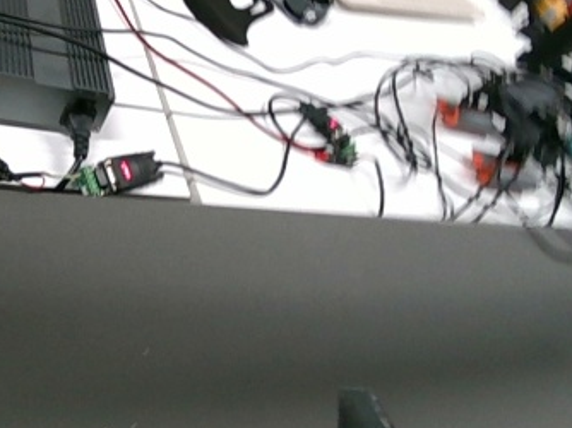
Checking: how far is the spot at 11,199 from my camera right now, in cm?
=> Roughly 52.7 cm from the viewpoint.
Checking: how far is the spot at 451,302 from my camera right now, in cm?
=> Roughly 75.5 cm from the viewpoint.
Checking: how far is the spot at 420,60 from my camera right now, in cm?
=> Roughly 111.8 cm from the viewpoint.
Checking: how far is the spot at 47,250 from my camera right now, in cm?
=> Roughly 51.7 cm from the viewpoint.
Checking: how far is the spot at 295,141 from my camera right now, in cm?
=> Roughly 80.2 cm from the viewpoint.
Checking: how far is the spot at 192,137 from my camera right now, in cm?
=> Roughly 70.7 cm from the viewpoint.
